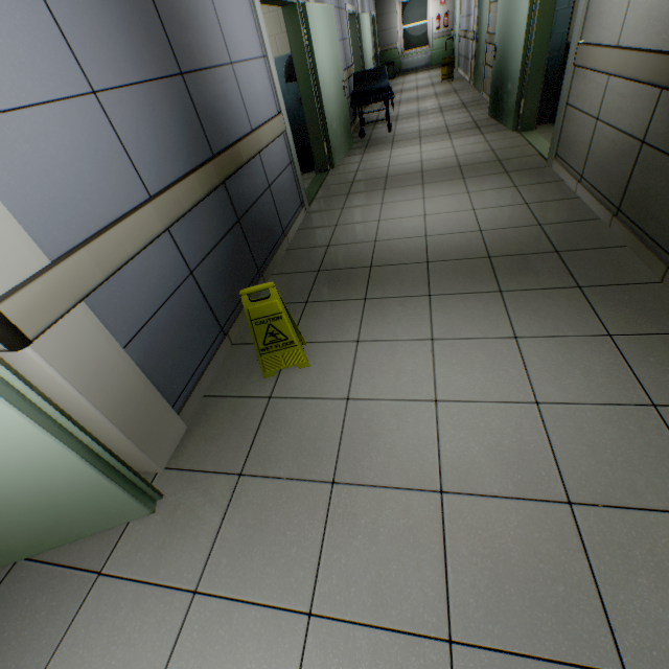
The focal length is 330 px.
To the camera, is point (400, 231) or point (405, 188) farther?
point (405, 188)

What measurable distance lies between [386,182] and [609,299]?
11.0 feet

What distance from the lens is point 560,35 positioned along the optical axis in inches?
183

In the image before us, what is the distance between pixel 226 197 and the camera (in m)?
2.60

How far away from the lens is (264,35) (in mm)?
3293

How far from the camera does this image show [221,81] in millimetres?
2578

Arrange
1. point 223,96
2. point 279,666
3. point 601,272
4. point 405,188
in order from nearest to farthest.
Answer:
point 279,666, point 601,272, point 223,96, point 405,188

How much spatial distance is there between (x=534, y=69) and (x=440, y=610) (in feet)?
20.7

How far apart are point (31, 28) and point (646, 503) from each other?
305cm

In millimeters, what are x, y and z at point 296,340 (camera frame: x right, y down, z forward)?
(-244, 37, 2141)

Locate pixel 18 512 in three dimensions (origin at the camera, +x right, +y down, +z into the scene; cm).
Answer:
(-132, 74, 140)

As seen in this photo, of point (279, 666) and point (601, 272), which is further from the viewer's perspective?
point (601, 272)

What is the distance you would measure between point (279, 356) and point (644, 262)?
264cm

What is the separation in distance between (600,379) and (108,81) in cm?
291

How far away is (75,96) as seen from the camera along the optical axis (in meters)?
1.47

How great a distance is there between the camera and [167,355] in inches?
77.1

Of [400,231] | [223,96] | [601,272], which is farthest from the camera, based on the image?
[400,231]

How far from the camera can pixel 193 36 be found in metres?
2.27

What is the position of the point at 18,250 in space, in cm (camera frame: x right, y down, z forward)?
(-115, -31, 121)

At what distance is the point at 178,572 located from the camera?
1453mm

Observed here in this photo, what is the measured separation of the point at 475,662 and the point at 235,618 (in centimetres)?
86

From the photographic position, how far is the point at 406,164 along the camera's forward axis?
16.9 feet

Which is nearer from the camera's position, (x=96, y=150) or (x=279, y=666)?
(x=279, y=666)
